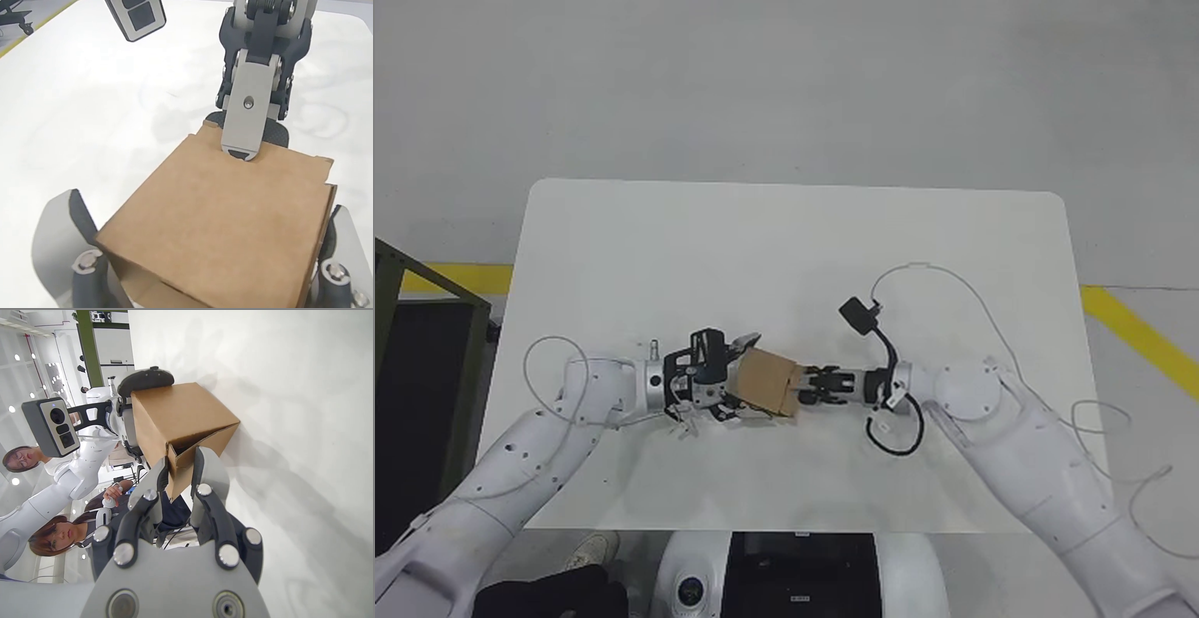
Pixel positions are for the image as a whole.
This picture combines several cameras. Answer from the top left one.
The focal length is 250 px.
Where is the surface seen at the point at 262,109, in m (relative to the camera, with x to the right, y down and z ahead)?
(0.038, -0.022, 0.125)

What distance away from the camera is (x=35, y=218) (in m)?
0.21

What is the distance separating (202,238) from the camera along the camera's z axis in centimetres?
9.4

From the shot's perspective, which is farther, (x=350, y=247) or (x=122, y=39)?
(x=122, y=39)

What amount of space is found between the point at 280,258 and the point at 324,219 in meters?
0.03

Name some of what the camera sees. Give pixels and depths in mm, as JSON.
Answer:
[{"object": "carton", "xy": [220, 228], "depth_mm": 98}]

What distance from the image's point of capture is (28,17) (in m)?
2.61

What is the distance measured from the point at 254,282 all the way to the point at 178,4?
57.4cm

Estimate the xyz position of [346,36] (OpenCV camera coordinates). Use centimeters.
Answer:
(27.5, -20.6, 41.9)

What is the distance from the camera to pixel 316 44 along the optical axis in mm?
401

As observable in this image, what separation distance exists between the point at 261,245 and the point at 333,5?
2.84 metres

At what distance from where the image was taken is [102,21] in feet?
1.63

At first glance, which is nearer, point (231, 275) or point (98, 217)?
point (231, 275)

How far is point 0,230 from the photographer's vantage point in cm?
20.2

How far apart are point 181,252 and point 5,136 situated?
28.3cm

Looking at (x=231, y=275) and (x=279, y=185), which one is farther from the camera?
(x=279, y=185)

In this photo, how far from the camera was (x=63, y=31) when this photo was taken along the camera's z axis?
1.570 ft

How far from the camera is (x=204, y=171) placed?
0.12 metres
